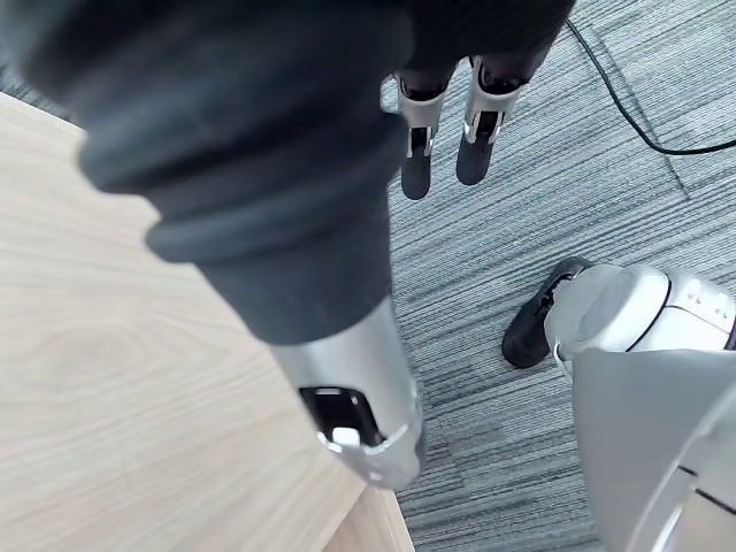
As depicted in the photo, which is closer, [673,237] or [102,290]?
[102,290]

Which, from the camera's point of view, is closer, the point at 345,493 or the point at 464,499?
the point at 345,493

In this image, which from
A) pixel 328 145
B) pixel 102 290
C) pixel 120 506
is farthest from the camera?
pixel 102 290

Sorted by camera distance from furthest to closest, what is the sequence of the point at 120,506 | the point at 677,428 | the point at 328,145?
the point at 120,506 → the point at 677,428 → the point at 328,145

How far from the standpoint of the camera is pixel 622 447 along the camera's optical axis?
155 mm

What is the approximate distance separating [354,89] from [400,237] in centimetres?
58.5

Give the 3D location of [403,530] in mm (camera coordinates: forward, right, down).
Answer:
(571, 74, 396)

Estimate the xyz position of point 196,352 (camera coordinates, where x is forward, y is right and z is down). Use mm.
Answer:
(303, -141, 55)

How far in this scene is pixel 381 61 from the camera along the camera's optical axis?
51 millimetres

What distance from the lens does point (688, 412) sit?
0.14 metres

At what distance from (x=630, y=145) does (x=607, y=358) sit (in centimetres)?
47.7

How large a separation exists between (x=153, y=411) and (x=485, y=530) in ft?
1.81

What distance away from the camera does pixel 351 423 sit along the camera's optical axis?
0.212 ft

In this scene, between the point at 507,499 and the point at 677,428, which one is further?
the point at 507,499

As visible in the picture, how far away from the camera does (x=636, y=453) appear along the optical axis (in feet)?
0.48

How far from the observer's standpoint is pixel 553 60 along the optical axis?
1.817 ft

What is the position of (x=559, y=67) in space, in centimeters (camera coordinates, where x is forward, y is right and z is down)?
(55.1, 32.1, -35.5)

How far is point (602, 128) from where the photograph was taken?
52.9cm

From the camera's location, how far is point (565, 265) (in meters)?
0.53

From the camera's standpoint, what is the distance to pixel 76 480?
0.619ft

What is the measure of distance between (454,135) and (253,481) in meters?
0.59

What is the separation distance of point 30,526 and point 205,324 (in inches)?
7.25

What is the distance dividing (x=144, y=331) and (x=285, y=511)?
20.7 centimetres
